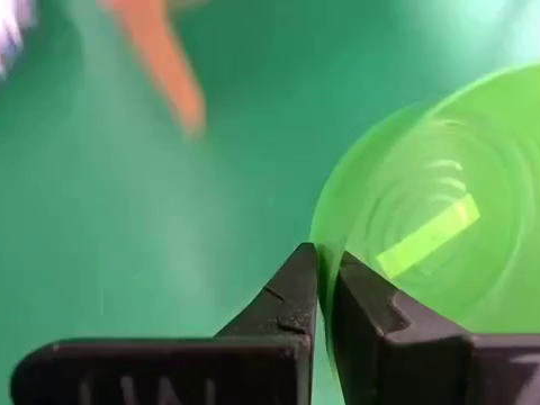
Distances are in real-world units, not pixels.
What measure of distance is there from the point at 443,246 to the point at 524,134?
52 millimetres

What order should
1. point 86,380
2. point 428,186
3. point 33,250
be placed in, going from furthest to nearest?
point 33,250
point 428,186
point 86,380

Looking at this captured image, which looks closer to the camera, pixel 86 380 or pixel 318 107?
pixel 86 380

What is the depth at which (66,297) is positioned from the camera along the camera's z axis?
268 mm

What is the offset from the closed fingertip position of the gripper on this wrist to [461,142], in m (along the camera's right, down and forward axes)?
(0.057, -0.041, 0.028)

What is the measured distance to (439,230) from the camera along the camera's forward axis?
0.143m

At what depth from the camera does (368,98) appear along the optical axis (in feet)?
0.958

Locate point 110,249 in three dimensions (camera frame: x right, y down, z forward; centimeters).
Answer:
(-11.6, 3.4, 27.6)

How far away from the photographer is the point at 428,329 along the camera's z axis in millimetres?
60

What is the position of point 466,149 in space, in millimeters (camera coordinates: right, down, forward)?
(76, -21, 137)

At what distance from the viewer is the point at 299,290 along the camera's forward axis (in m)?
0.075

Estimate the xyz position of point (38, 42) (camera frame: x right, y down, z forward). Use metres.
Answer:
(-0.178, -0.124, 0.292)

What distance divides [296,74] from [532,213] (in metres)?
0.213

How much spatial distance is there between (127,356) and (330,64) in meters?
0.298

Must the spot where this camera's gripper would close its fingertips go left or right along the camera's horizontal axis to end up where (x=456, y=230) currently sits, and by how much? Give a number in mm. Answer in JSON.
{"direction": "right", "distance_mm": 58}

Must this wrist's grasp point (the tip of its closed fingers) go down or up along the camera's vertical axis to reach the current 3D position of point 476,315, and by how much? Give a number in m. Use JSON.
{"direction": "down", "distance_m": 0.028}

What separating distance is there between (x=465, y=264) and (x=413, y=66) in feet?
0.686

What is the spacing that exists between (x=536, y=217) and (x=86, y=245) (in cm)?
27.8

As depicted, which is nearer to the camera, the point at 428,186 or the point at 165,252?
the point at 428,186

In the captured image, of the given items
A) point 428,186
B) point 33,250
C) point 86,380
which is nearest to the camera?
point 86,380

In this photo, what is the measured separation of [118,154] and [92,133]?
0.026 metres

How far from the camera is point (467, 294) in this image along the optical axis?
144 millimetres

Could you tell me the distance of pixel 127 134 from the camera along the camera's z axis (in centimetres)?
29.2

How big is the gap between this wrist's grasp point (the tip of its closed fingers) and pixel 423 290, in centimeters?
6.0

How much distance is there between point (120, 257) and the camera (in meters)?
0.275

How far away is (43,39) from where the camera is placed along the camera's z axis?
0.292 metres
